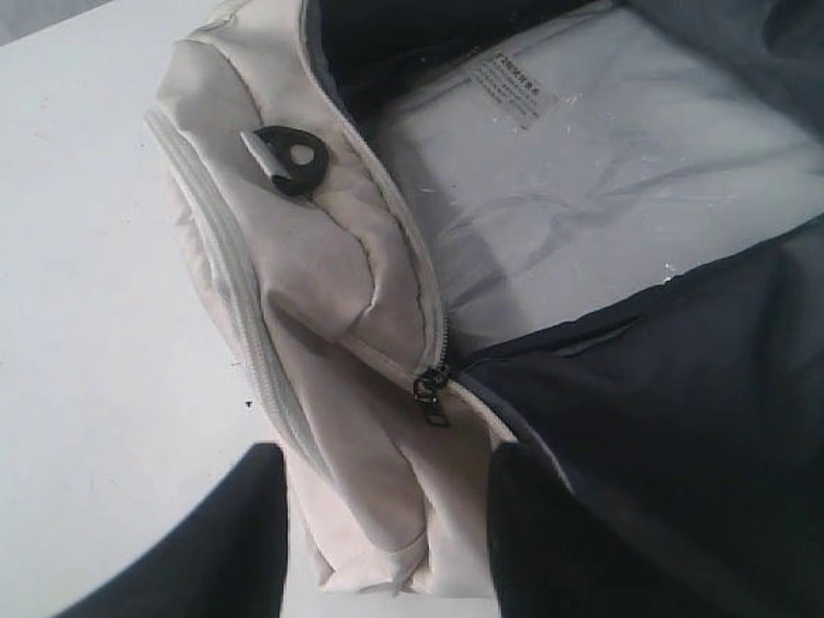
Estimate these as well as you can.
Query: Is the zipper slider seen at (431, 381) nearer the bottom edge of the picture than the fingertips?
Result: No.
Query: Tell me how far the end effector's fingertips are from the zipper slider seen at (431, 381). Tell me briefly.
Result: 158 mm.
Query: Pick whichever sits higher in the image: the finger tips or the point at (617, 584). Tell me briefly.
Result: In the image, the finger tips appear higher than the point at (617, 584).
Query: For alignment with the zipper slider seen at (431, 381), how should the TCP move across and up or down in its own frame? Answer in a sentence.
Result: The gripper should go 19 mm right and 53 mm down.
